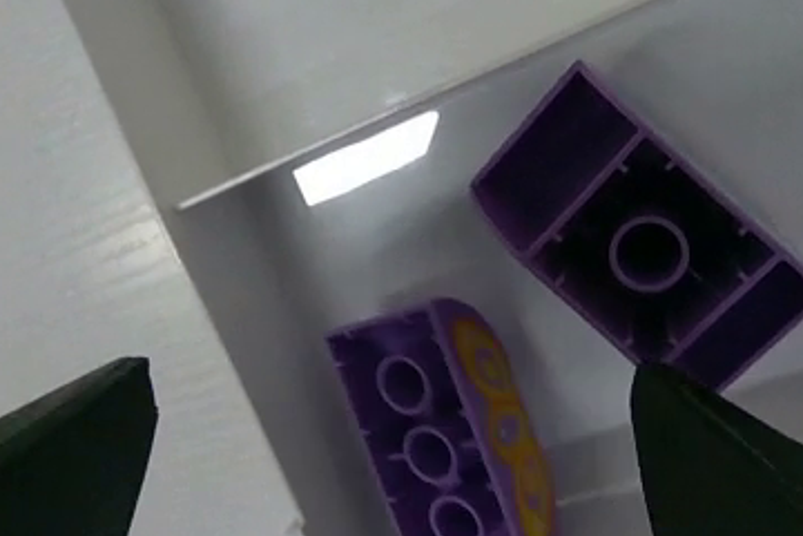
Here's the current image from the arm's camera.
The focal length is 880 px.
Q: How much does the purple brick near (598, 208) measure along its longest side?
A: Somewhere around 6.0 centimeters.
